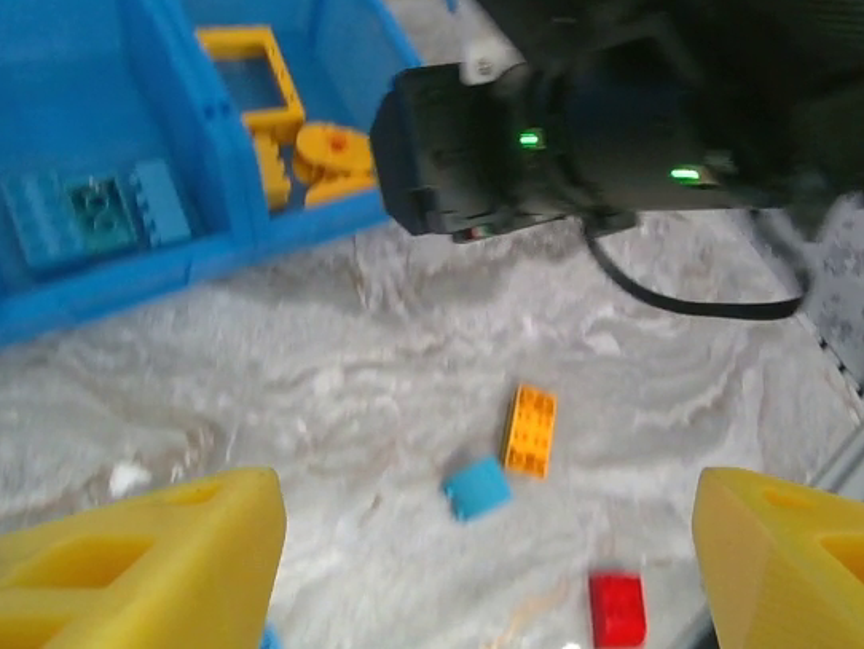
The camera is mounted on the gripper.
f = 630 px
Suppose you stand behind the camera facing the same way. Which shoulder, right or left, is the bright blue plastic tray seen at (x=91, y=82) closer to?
Left
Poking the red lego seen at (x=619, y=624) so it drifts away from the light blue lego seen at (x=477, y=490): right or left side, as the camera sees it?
Left
